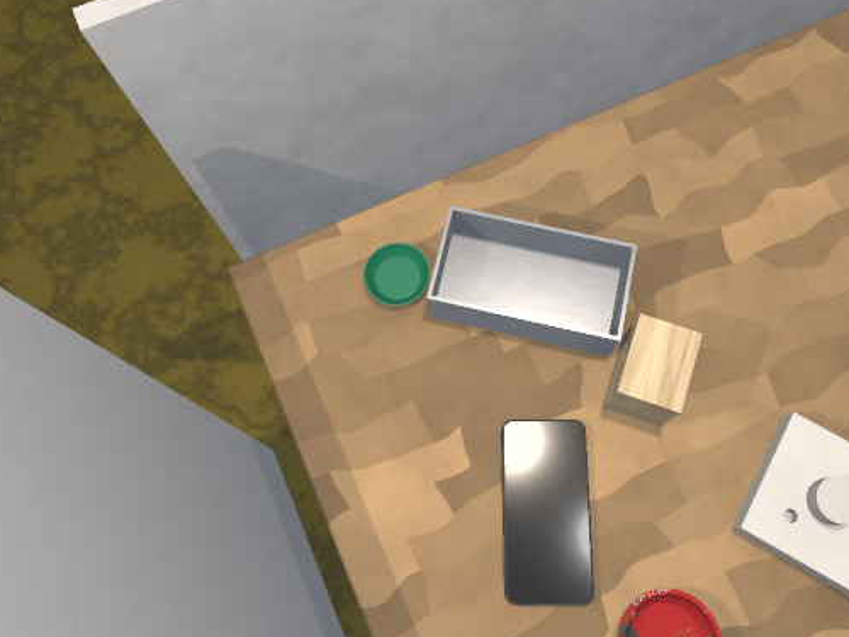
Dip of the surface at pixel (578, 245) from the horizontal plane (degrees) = 89
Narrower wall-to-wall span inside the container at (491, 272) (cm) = 7.6
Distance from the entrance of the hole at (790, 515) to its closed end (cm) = 1.0
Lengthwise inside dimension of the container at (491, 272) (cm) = 14.9
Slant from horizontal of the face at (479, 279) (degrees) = 0
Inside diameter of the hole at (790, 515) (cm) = 1.0
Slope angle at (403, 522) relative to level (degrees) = 0
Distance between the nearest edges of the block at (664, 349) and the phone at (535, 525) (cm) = 2.3
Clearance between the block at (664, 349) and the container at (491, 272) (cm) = 0.7
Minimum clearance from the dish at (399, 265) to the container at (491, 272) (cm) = 0.5
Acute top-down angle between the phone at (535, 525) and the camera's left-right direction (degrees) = 89
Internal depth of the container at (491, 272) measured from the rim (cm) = 4.7
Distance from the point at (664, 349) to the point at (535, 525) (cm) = 16.9
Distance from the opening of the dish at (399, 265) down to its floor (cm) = 1.0
